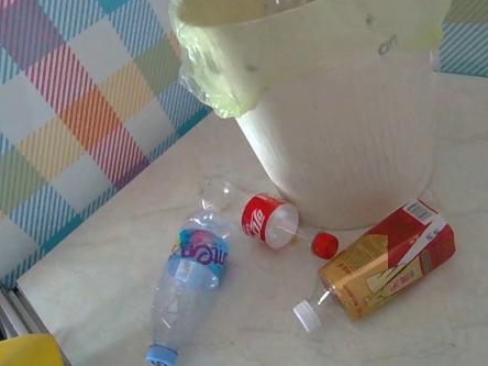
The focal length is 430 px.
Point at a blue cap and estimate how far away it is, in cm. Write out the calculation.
Location: (159, 355)
Endpoints: (147, 353), (176, 360)
Size in pixels = sqrt((176 - 147)^2 + (360 - 353)^2) = 30 px
True size: about 3.2 cm
Distance from the camera = focal length * true size / size in pixels = 430 * 3.2 / 30 = 45.9 cm
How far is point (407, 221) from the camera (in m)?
0.449
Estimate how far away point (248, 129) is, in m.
0.487
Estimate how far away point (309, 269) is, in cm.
53.3
